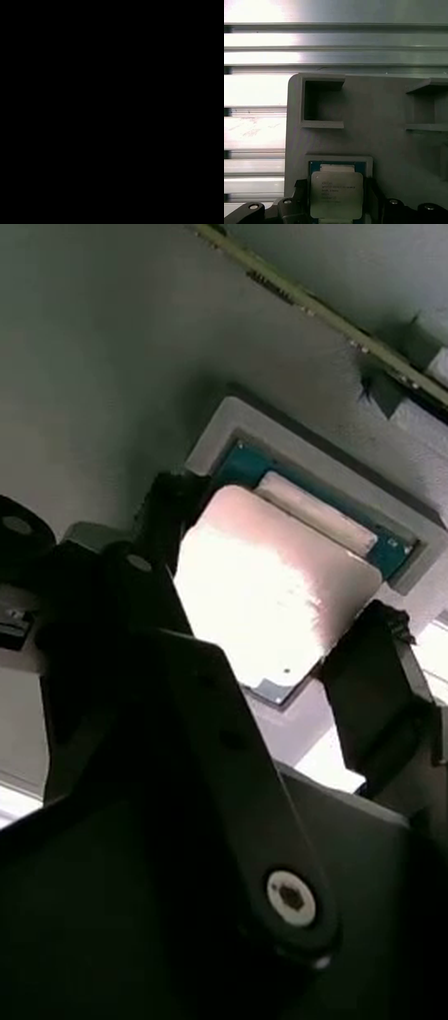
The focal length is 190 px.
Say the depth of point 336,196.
The camera sees point 336,196 at a depth of 15 centimeters.

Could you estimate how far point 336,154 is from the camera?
From the lens, point 336,154 is about 16 centimeters away.

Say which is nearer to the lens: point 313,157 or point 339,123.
Of point 313,157 and point 339,123, the camera is closer to point 339,123.

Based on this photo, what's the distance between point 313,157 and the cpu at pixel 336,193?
From point 313,157 to the cpu at pixel 336,193 it is 3 centimeters.

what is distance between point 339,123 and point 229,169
The direct distance between point 339,123 and point 229,169 works out to 12 centimeters.

